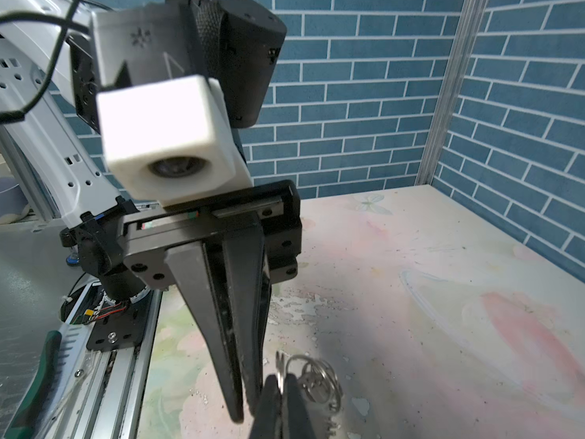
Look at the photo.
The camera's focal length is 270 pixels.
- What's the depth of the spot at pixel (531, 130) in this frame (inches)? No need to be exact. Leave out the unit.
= 23
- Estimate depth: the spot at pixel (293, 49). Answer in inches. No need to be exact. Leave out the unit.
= 24
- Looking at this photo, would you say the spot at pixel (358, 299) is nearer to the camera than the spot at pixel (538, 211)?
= Yes
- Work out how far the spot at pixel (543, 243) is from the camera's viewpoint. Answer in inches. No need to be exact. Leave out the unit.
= 22
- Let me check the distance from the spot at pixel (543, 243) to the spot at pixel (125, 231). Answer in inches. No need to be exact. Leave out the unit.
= 29
